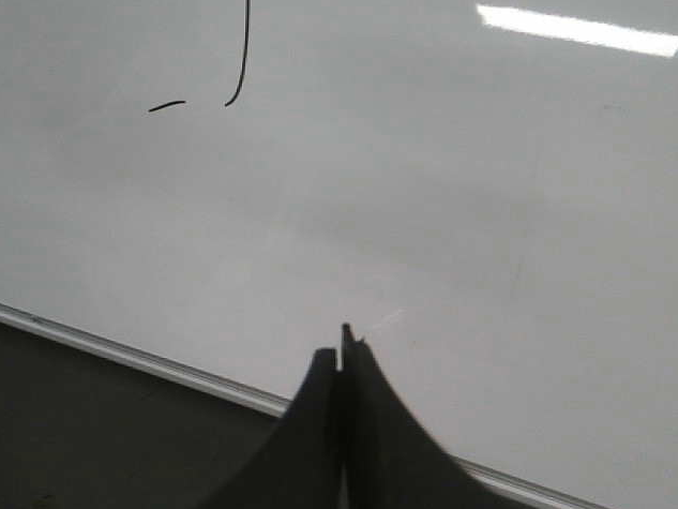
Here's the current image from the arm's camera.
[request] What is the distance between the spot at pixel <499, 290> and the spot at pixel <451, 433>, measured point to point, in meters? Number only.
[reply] 0.112
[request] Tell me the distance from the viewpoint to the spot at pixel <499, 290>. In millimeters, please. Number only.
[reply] 323
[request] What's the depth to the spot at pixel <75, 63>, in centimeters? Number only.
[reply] 35.4
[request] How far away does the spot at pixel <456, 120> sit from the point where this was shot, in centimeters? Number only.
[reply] 29.6
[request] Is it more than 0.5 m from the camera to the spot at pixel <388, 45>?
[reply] No.
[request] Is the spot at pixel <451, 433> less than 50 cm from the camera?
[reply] Yes.
